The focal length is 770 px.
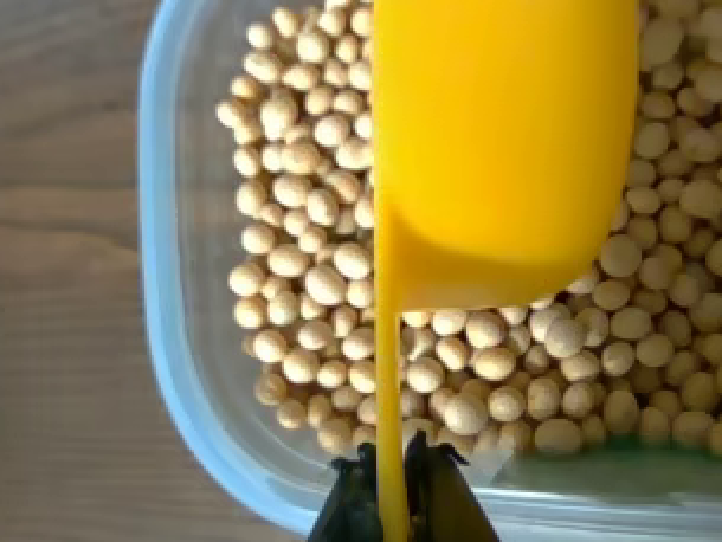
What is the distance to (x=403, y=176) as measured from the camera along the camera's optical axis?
0.295 feet

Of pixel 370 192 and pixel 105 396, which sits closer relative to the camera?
pixel 370 192

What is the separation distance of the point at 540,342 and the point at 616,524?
3.7cm

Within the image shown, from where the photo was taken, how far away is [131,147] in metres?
0.245

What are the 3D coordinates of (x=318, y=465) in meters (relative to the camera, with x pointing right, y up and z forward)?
(-0.007, -0.035, 0.138)

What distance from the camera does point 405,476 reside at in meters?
0.086

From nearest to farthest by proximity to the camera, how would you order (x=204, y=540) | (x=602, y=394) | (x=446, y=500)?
1. (x=446, y=500)
2. (x=602, y=394)
3. (x=204, y=540)

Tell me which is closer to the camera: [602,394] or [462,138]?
[462,138]

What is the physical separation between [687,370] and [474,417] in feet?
0.124

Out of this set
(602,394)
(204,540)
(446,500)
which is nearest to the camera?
(446,500)

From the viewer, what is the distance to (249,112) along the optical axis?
153mm

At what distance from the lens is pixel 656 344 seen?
0.133 meters

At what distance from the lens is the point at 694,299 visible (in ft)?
0.437

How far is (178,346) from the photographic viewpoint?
0.472 ft

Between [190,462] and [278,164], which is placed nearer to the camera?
[278,164]

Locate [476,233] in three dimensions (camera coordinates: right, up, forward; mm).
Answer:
(14, 5, 93)

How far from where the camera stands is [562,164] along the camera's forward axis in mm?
93

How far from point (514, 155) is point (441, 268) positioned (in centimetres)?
1.6

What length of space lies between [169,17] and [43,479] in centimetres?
18.3

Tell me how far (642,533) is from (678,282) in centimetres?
4.6

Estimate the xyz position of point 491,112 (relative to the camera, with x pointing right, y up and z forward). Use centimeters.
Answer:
(1.6, 1.9, 9.1)

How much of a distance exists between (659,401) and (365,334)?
5.3 centimetres

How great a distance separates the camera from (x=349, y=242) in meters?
0.147
